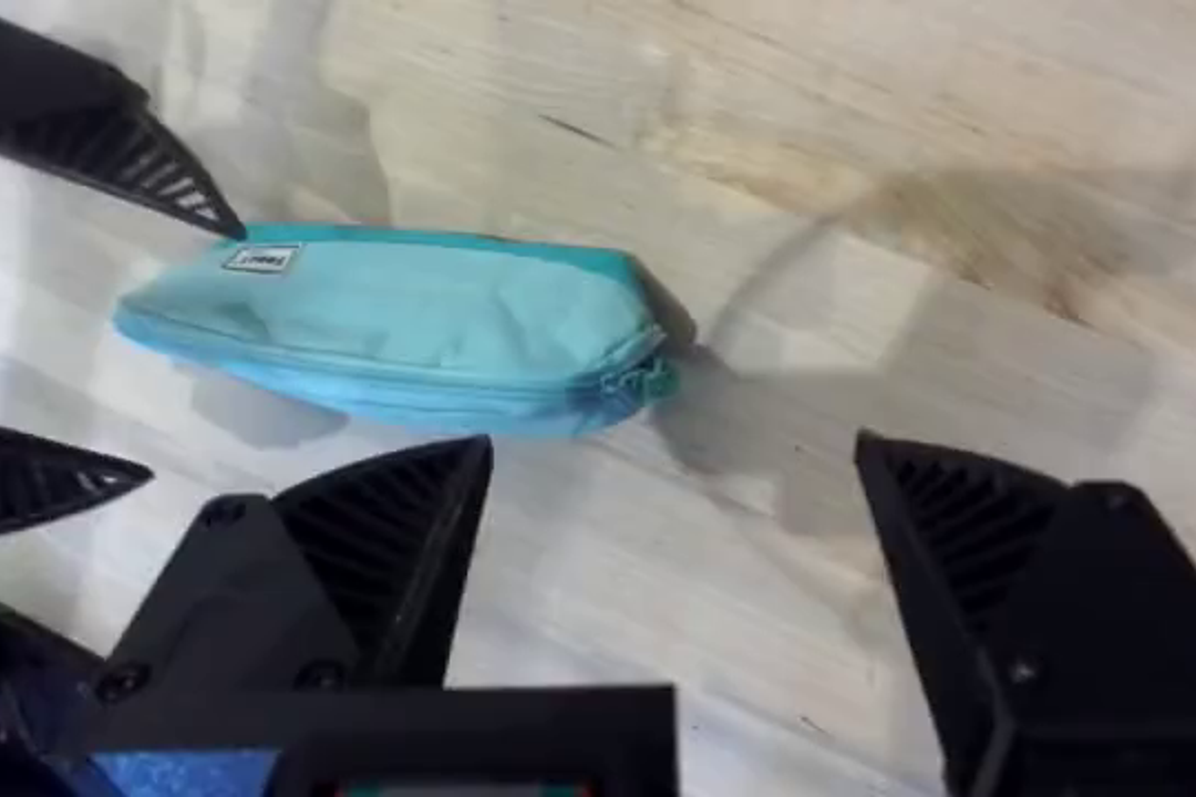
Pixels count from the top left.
[request] Could you tell me how long the gaping light blue fabric pouch located at (428, 330) is in the real world? A rough figure will do. Tell me briefly.
[reply] Roughly 9 inches.
[request] How far away from the viewer does the gaping light blue fabric pouch located at (428, 330) sit? A rough figure will do. Tell me briefly.
[reply] Looks like 12 inches.
